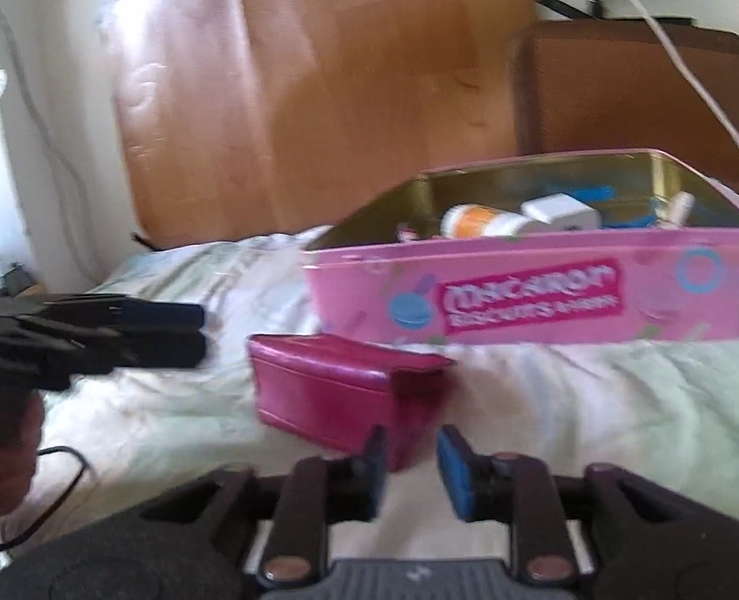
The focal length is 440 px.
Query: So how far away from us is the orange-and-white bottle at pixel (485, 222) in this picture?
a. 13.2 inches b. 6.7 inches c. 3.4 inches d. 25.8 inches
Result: a
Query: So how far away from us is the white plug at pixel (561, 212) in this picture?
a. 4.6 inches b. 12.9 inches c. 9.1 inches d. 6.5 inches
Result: b
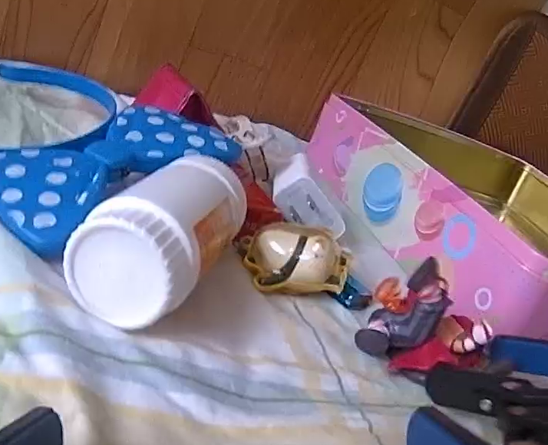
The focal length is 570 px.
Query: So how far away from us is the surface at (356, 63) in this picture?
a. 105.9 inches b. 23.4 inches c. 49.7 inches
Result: b
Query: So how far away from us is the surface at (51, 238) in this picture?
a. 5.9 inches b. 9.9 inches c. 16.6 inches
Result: b
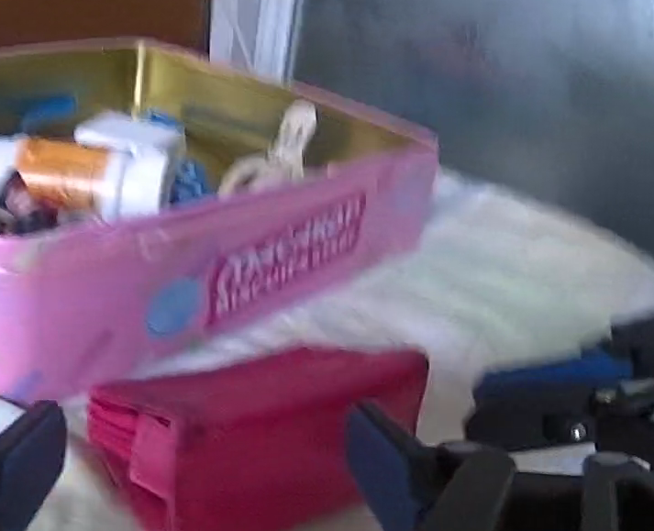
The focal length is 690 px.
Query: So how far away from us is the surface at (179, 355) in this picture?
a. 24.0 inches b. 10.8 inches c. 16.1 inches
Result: b
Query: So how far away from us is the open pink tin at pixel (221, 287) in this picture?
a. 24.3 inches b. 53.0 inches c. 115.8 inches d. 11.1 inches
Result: d
